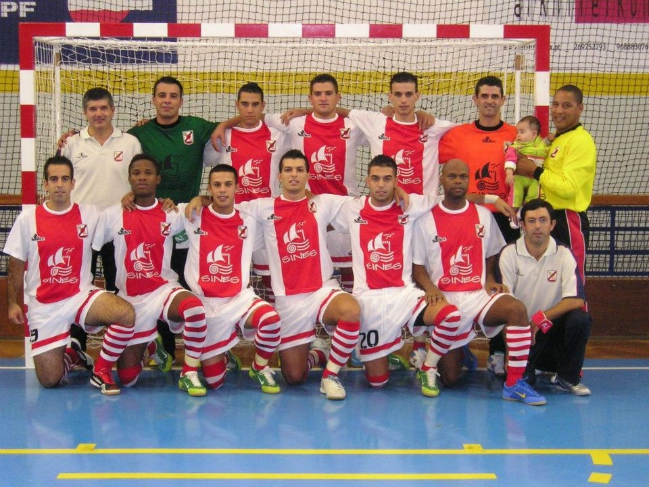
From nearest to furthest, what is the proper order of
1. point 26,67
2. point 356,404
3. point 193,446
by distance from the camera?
point 193,446 < point 356,404 < point 26,67

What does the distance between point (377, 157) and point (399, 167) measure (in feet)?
2.01

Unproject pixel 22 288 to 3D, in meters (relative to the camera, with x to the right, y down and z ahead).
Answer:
(-2.20, 0.33, 5.48)

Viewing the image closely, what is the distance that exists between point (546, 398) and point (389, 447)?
149cm

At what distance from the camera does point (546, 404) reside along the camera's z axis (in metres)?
4.92

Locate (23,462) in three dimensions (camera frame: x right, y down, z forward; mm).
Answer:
(-1551, 1132, 3881)

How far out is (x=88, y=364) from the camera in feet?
18.8

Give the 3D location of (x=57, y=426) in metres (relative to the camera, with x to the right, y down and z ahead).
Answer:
(-1.58, 1.08, 4.45)

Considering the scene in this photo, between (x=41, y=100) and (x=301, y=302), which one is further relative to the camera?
(x=41, y=100)

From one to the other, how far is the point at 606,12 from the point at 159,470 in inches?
308

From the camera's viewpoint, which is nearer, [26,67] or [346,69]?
[26,67]

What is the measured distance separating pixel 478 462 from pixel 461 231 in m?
1.90

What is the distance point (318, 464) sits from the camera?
3.85 metres

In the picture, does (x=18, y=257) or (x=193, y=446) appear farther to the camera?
(x=18, y=257)

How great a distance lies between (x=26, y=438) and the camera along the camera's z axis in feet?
14.0

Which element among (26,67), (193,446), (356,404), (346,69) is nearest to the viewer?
(193,446)

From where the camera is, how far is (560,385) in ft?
17.5

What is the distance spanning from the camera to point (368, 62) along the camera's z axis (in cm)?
817

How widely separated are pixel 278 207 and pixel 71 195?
5.42 ft

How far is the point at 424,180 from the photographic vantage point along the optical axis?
232 inches

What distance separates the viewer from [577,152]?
535 centimetres

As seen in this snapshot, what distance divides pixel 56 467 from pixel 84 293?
174 cm

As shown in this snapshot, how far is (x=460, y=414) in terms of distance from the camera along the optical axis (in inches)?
184
